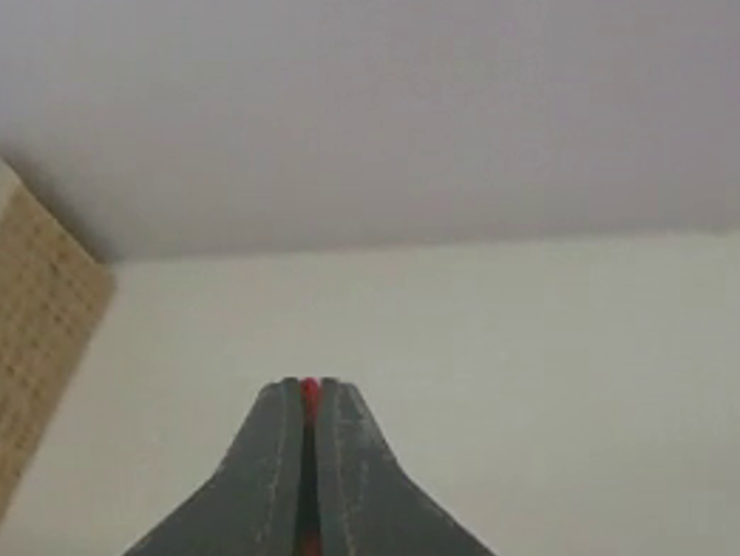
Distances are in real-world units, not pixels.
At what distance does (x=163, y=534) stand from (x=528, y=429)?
0.67 m

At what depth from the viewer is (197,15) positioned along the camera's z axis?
0.74 meters

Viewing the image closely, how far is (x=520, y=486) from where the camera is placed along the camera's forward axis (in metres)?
0.72

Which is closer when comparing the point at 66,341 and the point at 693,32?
the point at 693,32

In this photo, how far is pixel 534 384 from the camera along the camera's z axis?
769mm

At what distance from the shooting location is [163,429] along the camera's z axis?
868 millimetres

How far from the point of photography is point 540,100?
0.72 metres

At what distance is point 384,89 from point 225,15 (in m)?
0.12

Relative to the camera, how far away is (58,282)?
93.0 centimetres

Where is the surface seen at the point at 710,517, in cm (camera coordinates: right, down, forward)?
(20.0, 14.2, 65.9)

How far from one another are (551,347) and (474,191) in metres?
0.12

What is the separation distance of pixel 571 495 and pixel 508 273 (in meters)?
0.20

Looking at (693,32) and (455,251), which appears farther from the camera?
(455,251)

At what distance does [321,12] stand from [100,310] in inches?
15.62

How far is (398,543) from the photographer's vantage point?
0.09m

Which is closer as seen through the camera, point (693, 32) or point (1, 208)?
point (693, 32)

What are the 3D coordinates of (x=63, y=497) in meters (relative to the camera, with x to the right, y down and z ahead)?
(-0.242, 0.174, 0.862)

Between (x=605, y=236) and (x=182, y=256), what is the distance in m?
0.37

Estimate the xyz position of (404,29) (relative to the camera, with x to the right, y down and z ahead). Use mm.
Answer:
(21, -157, 705)

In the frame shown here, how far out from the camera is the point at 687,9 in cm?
64.2

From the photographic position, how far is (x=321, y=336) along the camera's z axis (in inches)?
34.26
